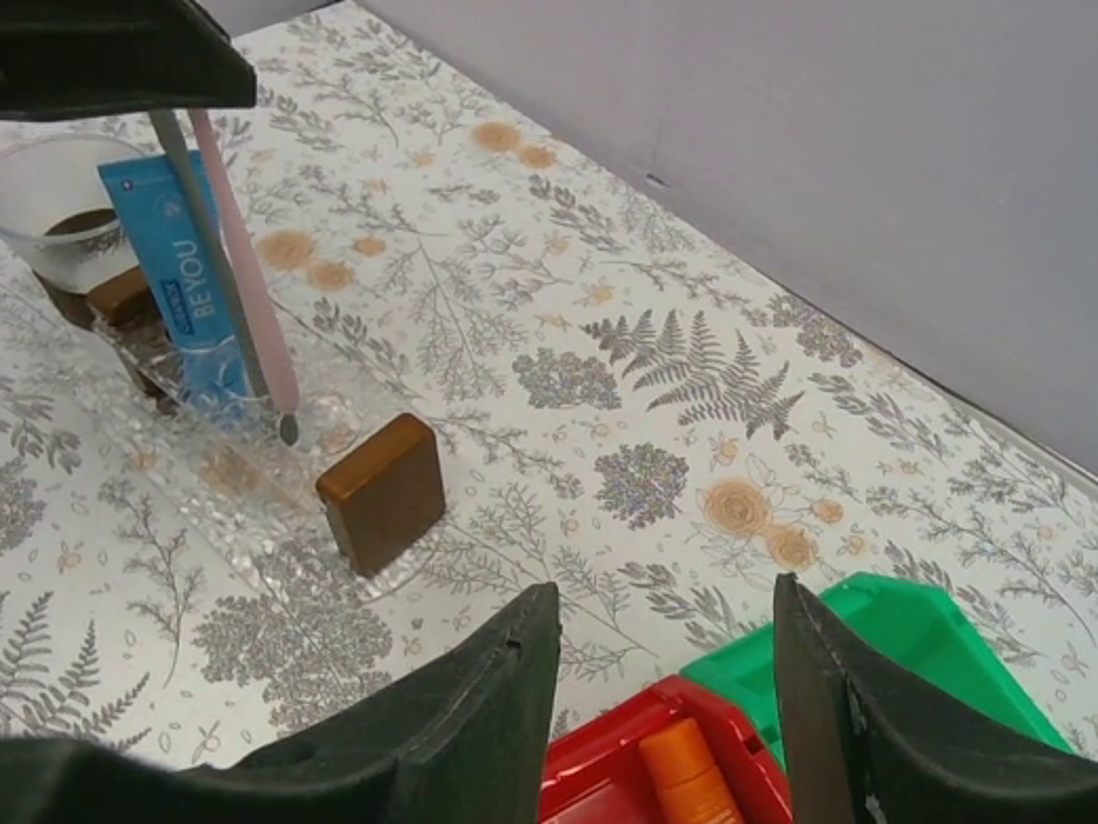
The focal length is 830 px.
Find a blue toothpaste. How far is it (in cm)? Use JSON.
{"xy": [146, 190], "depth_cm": 36.3}
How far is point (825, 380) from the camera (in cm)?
57.3
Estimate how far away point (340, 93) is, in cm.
67.3
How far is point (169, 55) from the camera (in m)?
0.25
